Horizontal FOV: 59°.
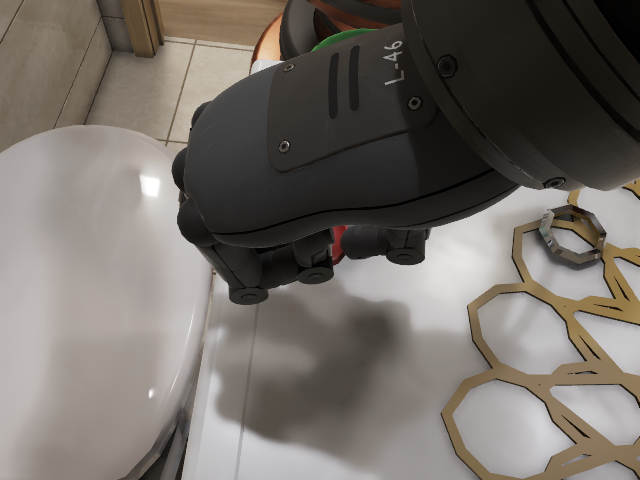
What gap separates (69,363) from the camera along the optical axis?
619mm

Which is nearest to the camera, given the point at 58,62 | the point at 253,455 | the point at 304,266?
the point at 304,266

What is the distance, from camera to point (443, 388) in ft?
0.754

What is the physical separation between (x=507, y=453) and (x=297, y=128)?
6.34 inches

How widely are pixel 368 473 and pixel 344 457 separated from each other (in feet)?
0.034

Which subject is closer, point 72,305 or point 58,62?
point 72,305

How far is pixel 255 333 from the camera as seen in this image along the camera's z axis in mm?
236

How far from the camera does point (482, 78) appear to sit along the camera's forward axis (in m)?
0.091

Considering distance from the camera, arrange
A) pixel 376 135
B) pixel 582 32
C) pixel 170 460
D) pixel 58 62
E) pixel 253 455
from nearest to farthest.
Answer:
pixel 582 32
pixel 376 135
pixel 253 455
pixel 170 460
pixel 58 62

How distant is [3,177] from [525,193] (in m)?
0.686

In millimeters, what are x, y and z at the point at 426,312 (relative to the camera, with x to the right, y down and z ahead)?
(46, 31, 246)

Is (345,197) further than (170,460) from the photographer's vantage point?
No

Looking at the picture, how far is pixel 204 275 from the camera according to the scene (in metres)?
0.689

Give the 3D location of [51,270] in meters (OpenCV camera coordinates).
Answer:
(-0.318, 0.036, 0.672)

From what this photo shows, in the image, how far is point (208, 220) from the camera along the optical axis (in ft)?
0.463

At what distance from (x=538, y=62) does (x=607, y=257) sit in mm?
208

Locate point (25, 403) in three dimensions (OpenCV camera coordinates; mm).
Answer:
(-309, 172, 596)

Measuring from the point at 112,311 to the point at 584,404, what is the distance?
1.790 feet

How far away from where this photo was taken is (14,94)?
1.041 m

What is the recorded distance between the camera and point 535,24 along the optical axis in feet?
0.273

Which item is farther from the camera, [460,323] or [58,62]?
[58,62]

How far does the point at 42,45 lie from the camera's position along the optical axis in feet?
3.680

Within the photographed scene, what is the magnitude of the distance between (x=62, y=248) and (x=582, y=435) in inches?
24.64
